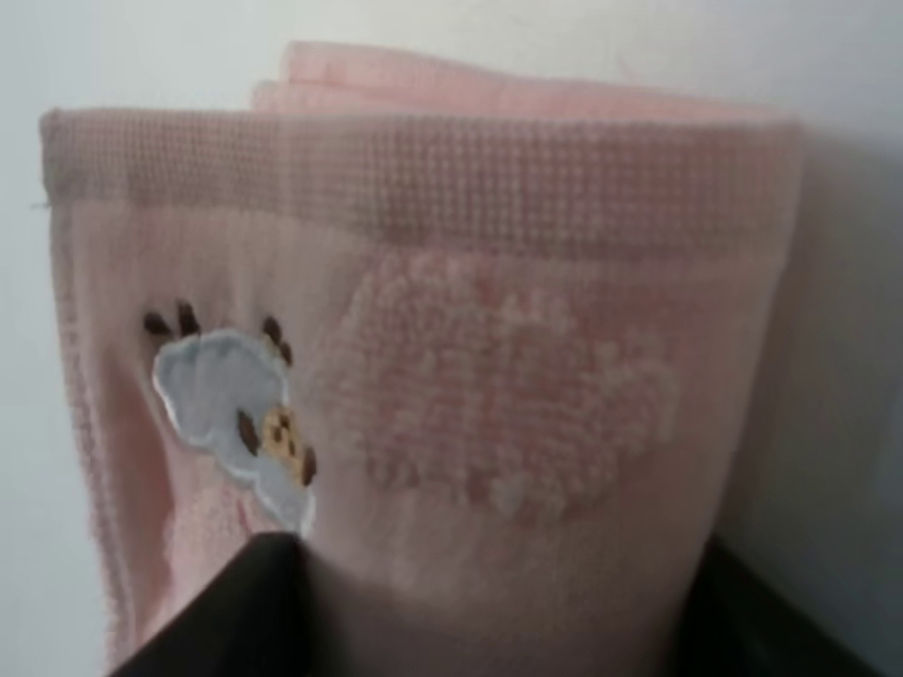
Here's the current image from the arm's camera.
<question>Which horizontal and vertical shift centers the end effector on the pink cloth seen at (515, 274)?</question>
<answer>Right: 0.4 centimetres, up: 4.5 centimetres</answer>
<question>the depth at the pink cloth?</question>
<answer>Approximately 9.3 centimetres</answer>
